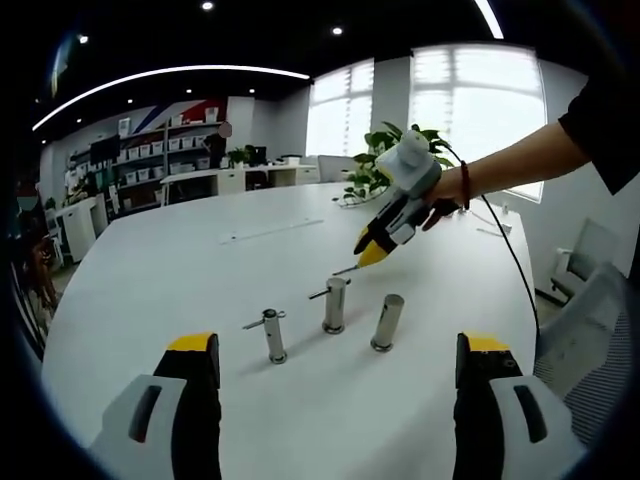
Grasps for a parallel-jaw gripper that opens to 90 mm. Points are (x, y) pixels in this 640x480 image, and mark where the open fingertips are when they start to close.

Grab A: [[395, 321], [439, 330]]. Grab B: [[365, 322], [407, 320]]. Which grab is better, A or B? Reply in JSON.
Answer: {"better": "B", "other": "finger_hits_object"}

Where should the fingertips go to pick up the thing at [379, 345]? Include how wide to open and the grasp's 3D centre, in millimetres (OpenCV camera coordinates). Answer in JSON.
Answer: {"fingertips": [[378, 305], [400, 344]], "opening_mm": 59, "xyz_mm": [56, 80, 197]}

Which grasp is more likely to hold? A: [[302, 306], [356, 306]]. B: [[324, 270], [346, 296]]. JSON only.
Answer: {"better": "A", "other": "finger_hits_object"}

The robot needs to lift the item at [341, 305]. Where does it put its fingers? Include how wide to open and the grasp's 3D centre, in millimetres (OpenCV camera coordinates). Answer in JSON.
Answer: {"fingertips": [[290, 306], [367, 302]], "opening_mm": 84, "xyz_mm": [-3, 66, 220]}

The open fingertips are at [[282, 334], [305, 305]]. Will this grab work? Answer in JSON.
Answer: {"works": false, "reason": "finger_hits_object"}

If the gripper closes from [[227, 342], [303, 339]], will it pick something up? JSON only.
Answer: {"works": true}

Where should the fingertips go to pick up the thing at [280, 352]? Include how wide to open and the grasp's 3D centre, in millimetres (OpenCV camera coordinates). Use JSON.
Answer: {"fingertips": [[257, 358], [284, 323]], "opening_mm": 48, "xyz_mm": [-54, 87, 170]}

